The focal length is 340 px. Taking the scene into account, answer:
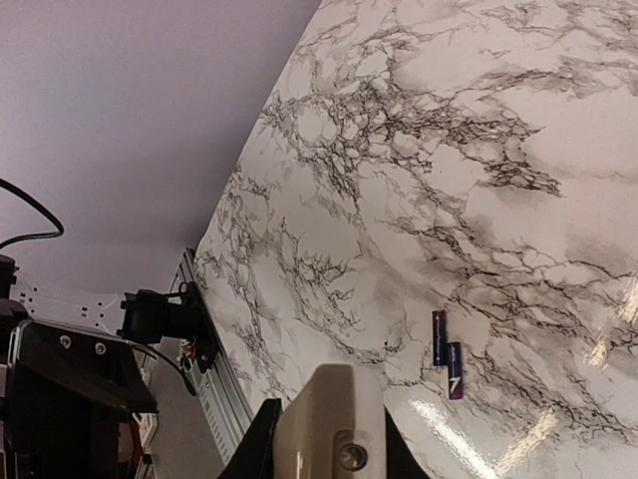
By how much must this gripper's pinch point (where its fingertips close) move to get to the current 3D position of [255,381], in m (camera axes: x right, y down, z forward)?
(-0.075, 0.138, 0.325)

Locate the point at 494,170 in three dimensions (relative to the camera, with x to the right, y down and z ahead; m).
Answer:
(0.145, -0.053, 0.242)

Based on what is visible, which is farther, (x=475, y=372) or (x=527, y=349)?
(x=475, y=372)

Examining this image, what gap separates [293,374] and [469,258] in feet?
0.760

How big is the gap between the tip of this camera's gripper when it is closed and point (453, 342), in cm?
17.1

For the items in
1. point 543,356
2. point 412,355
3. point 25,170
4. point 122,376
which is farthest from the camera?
point 25,170

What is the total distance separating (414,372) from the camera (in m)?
0.255

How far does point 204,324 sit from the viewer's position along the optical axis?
556mm

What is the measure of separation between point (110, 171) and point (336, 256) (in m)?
0.509

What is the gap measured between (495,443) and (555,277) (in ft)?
0.396

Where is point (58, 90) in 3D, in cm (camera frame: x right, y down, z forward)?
(-46.9, -27.1, 47.7)

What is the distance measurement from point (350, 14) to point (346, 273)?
0.415 metres

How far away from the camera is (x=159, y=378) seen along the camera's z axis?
2.388 ft

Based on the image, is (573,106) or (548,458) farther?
(573,106)

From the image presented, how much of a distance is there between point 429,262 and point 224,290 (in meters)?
0.371

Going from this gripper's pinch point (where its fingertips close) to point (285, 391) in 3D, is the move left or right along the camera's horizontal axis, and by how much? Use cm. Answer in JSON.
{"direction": "left", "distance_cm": 3.2}

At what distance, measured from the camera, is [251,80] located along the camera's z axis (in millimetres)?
650

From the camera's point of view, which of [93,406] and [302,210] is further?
[302,210]

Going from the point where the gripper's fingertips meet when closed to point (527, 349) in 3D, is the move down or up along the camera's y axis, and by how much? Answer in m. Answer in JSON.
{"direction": "down", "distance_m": 0.024}

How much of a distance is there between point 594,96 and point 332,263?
296 millimetres

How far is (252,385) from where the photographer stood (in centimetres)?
42.3

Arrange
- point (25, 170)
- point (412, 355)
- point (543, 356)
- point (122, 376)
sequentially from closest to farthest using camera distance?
point (122, 376)
point (543, 356)
point (412, 355)
point (25, 170)

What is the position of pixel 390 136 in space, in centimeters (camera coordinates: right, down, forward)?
(8.3, -10.5, 34.4)

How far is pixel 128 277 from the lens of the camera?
0.723m

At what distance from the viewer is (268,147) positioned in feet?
1.818

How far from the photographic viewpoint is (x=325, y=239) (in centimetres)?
38.5

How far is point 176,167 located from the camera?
66.1 cm
